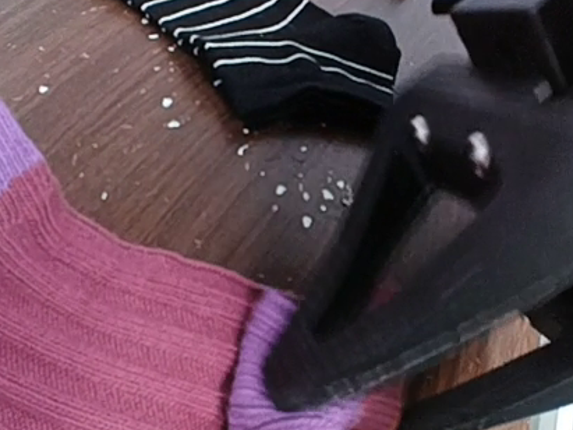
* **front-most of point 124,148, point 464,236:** point 464,236
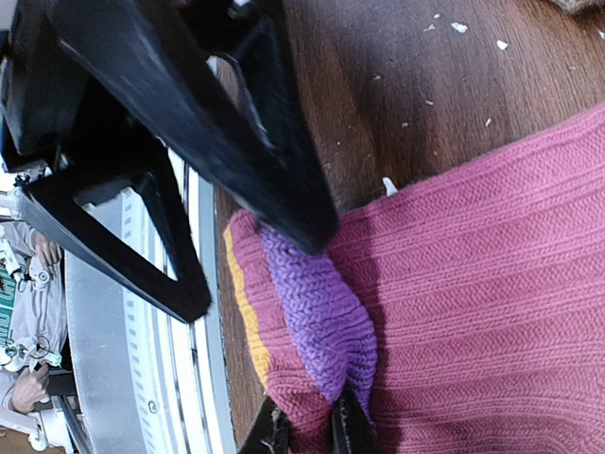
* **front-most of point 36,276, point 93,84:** point 93,84
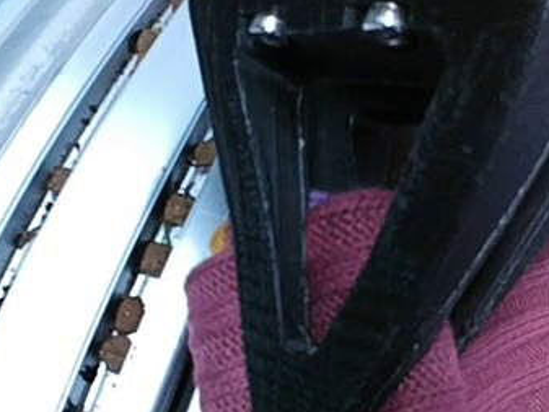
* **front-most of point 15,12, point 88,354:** point 88,354
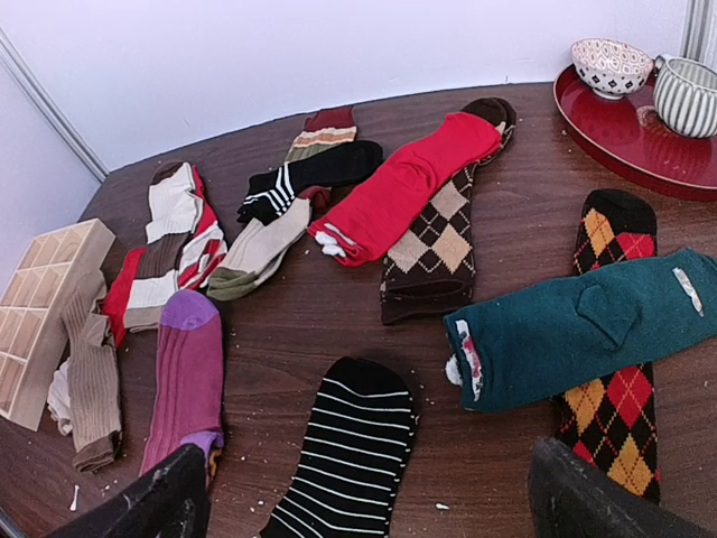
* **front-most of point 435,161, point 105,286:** point 435,161
